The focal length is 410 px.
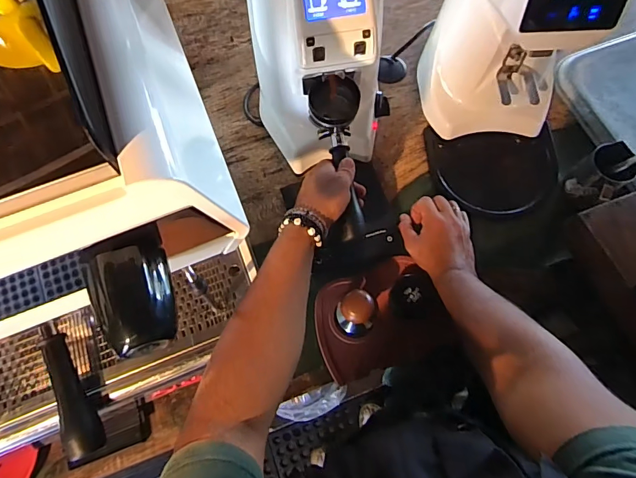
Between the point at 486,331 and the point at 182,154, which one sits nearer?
the point at 182,154

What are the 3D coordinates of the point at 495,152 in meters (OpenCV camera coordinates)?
(0.319, -0.155, 0.732)

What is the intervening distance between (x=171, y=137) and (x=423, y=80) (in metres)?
0.59

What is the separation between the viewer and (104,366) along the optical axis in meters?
0.47

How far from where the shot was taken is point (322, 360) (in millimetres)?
606

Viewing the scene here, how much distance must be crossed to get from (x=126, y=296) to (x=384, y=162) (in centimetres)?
55.5

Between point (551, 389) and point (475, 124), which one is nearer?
point (551, 389)

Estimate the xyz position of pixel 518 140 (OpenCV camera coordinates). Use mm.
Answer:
(354, -173, 721)

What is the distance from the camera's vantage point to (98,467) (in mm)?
556

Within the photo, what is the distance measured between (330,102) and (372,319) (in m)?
0.32

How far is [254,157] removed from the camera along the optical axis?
720mm

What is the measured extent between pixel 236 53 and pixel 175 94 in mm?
608

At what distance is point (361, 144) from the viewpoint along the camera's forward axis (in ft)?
2.20

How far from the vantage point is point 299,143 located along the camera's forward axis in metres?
0.66

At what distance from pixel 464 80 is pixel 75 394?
0.68 m

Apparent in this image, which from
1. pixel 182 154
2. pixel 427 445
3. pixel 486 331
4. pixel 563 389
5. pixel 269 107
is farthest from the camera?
pixel 269 107

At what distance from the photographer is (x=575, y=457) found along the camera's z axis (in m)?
0.29

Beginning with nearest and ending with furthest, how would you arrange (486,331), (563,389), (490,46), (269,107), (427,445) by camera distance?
(563,389)
(427,445)
(486,331)
(490,46)
(269,107)

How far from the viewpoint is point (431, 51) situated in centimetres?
68.7

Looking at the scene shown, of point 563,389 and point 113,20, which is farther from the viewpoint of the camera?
point 563,389

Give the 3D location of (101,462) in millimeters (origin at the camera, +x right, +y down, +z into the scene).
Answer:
(-295, 304, 557)

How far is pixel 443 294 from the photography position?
577 millimetres

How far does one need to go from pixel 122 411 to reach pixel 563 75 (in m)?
0.90
